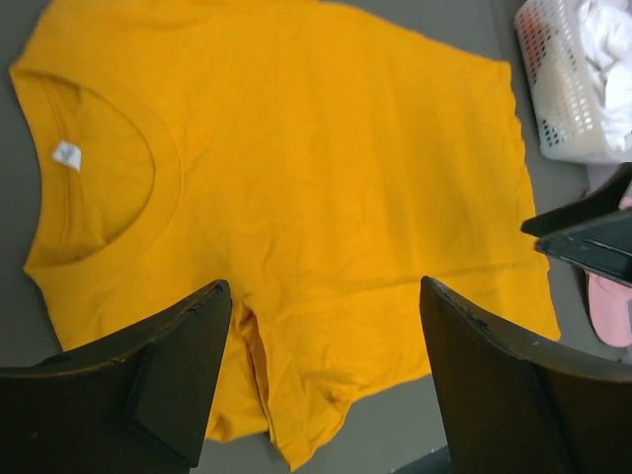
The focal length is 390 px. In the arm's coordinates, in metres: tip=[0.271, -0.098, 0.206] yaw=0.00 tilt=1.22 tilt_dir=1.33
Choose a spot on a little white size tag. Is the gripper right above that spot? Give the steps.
Little white size tag: pixel (66, 153)
Going straight down, the gripper lands at: (196, 317)
Error right in the picture ~ -0.103 m
Error up in the picture ~ 0.105 m
Picture right, in the arm's axes = (cos(yaw), sin(yaw)) = (cos(0.00), sin(0.00)) = (1.000, 0.000)
Picture up, in the arm's axes = (-sin(yaw), cos(yaw)) = (0.000, 1.000)
Move = error right * picture right + error up * picture up = -0.103 * (1.000, 0.000) + 0.105 * (0.000, 1.000) = (-0.103, 0.105) m
Goal = tip + move = (0.271, -0.098) + (-0.103, 0.105) = (0.168, 0.007) m
Length of the move = sqrt((-0.103)**2 + 0.105**2) = 0.147 m
Lined up (within 0.02 m)? 0.147 >= 0.02, so no
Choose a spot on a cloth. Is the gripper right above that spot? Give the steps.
Cloth: pixel (308, 153)
Going straight down, the gripper lands at: (196, 317)
Error right in the picture ~ 0.095 m
Error up in the picture ~ 0.166 m
Picture right, in the arm's axes = (cos(yaw), sin(yaw)) = (cos(0.00), sin(0.00)) = (1.000, 0.000)
Picture up, in the arm's axes = (-sin(yaw), cos(yaw)) = (0.000, 1.000)
Move = error right * picture right + error up * picture up = 0.095 * (1.000, 0.000) + 0.166 * (0.000, 1.000) = (0.095, 0.166) m
Goal = tip + move = (0.271, -0.098) + (0.095, 0.166) = (0.366, 0.068) m
Length of the move = sqrt(0.095**2 + 0.166**2) = 0.191 m
Lined up (within 0.02 m)? 0.191 >= 0.02, so no
